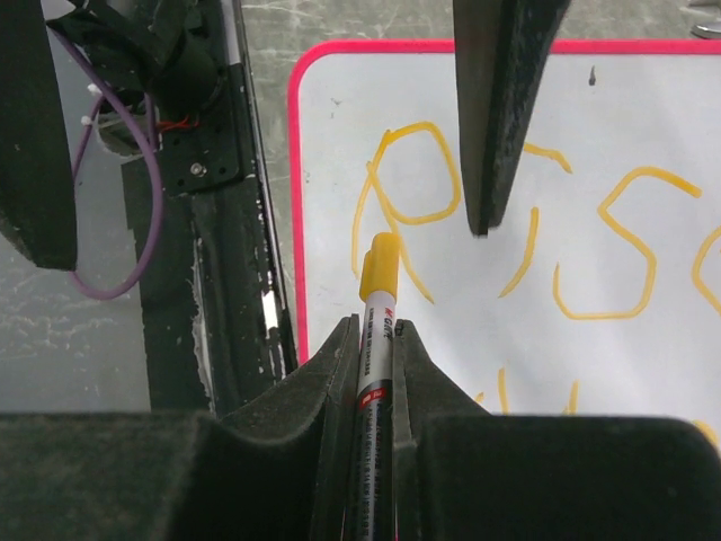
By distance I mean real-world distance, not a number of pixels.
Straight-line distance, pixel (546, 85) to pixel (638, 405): 170 mm.
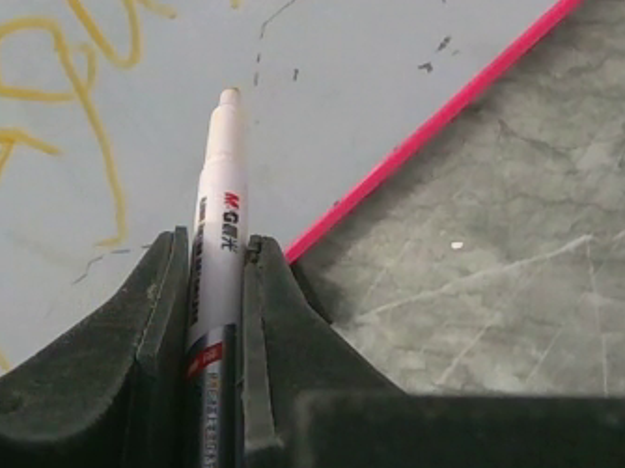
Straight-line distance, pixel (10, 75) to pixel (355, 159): 120 mm.
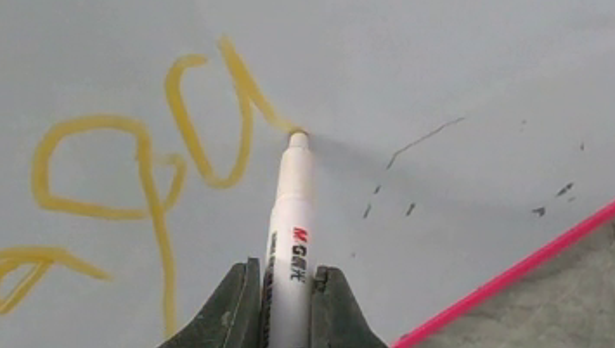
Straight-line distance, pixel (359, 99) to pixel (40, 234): 83 mm.
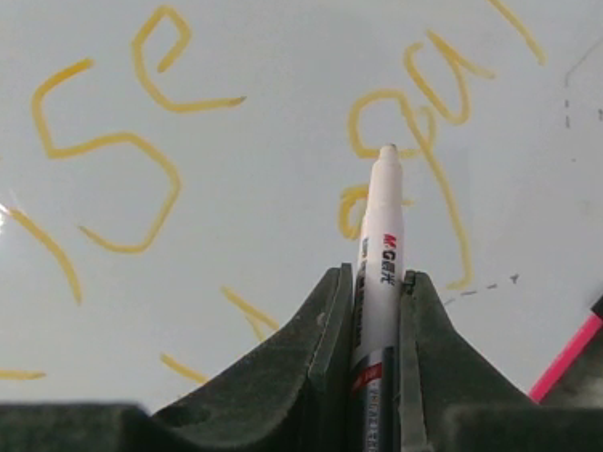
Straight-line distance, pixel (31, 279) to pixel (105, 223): 41 mm.
